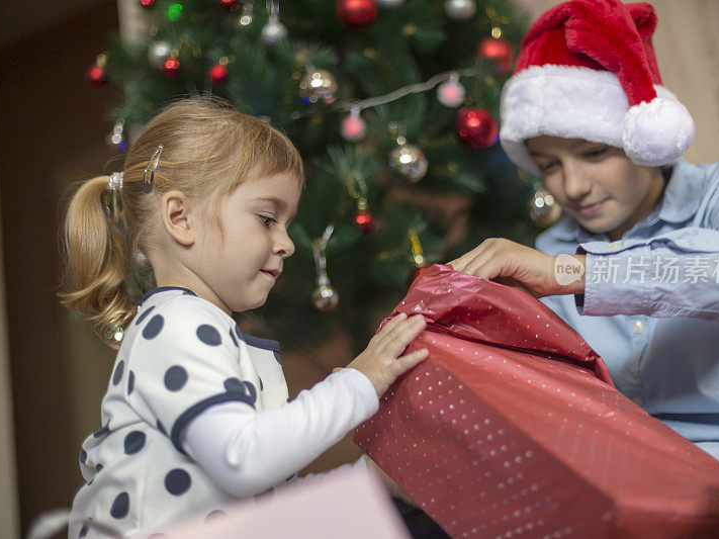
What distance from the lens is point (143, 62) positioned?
1.39m

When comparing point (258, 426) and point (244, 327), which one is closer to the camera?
point (258, 426)

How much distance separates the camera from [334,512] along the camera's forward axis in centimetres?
31

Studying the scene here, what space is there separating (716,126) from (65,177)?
1997 millimetres

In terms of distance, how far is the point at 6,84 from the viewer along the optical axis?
2451 millimetres

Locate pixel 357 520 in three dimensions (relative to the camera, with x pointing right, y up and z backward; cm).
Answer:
(0, -12, -31)

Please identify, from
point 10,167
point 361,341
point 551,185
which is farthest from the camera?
point 10,167

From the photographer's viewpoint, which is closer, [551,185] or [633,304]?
[633,304]

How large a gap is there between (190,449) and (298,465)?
0.33 ft

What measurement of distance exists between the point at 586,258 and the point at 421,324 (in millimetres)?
251

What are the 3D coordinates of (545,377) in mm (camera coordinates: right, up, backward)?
(177, -103, -632)

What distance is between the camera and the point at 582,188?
0.94 m

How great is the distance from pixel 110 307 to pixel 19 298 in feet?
5.47

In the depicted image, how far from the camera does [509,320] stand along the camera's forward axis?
69 centimetres

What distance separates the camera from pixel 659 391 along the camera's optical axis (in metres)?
0.95

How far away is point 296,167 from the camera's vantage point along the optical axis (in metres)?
0.87

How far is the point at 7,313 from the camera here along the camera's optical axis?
230 centimetres

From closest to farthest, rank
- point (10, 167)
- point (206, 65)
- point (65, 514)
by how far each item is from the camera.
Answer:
point (65, 514) → point (206, 65) → point (10, 167)

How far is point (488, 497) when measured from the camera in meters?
0.55

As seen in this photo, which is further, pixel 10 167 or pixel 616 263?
pixel 10 167

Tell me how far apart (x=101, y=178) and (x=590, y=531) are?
0.74m

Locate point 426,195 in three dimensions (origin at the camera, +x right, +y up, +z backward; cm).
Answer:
(16, 18, -160)

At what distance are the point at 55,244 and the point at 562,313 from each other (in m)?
1.87
